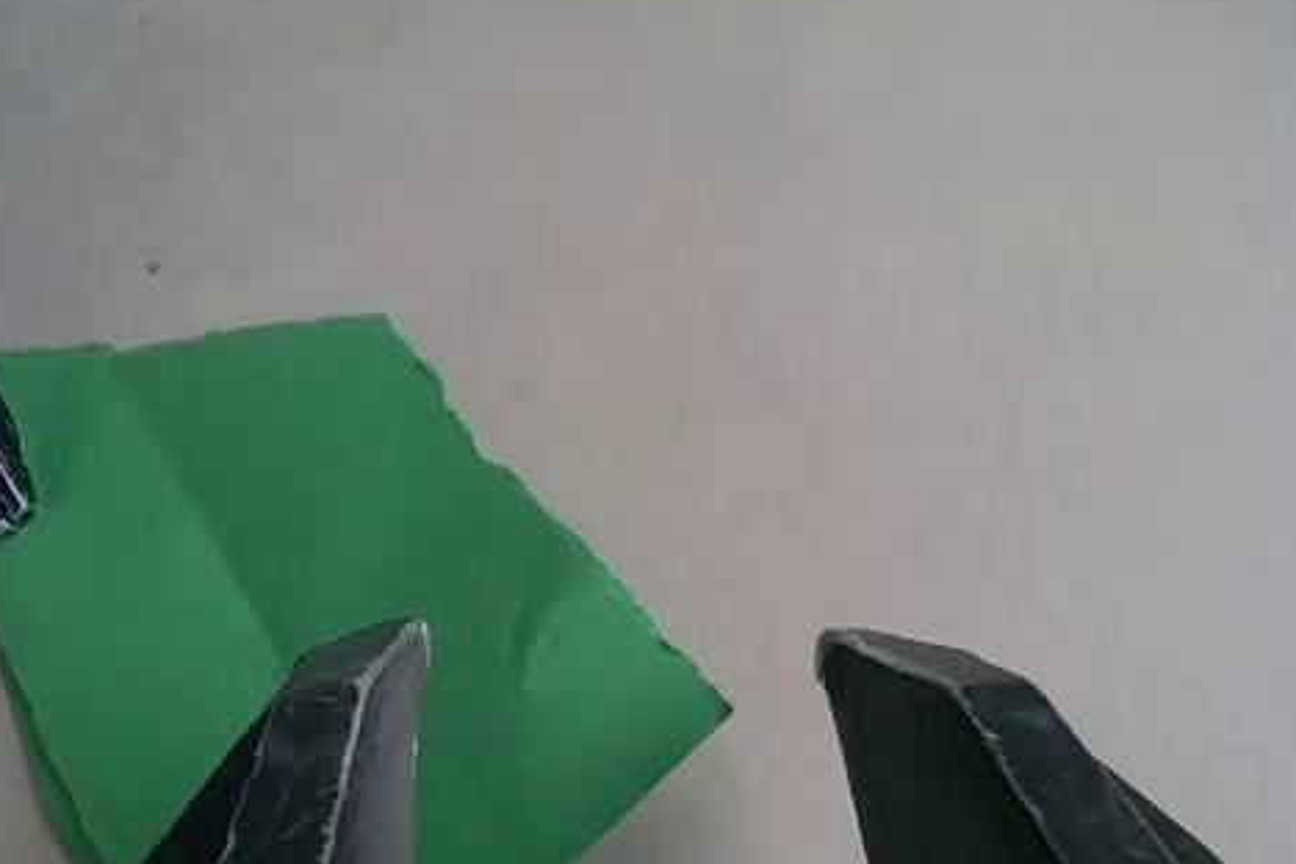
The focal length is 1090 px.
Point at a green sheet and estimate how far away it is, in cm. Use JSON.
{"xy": [267, 491], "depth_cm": 15.5}
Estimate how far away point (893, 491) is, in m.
0.136
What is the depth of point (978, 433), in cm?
13.7
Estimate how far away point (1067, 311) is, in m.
0.141
